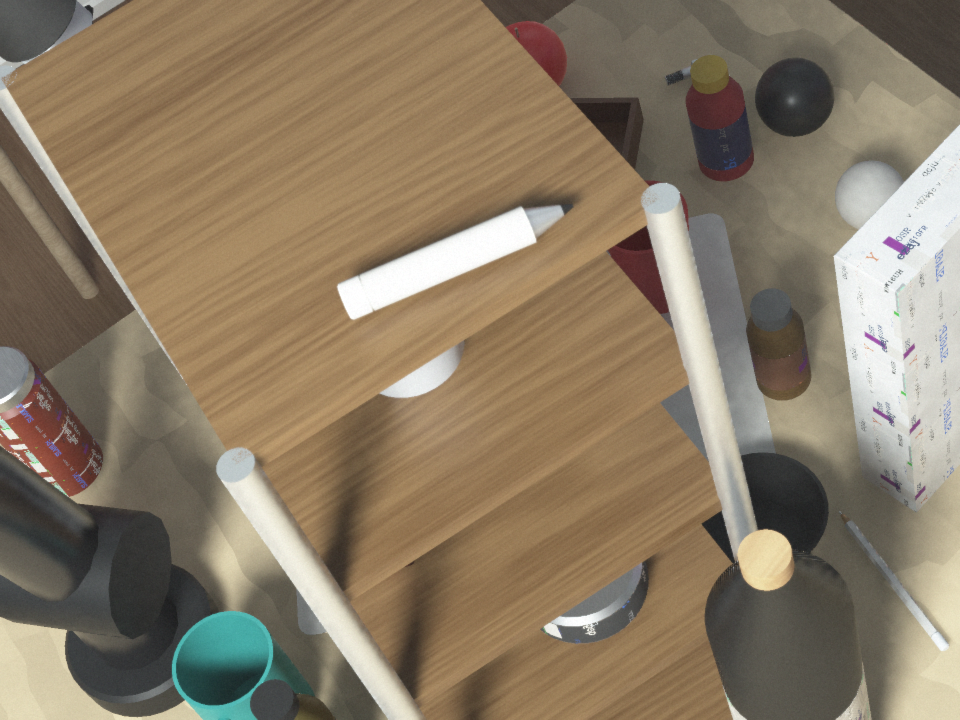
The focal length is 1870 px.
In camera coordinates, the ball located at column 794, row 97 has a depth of 5 feet.
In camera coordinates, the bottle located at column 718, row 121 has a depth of 5 feet.
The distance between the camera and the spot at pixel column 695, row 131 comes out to 5 feet.
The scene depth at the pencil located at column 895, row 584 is 4 feet.
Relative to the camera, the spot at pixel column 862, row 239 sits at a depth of 4 feet.
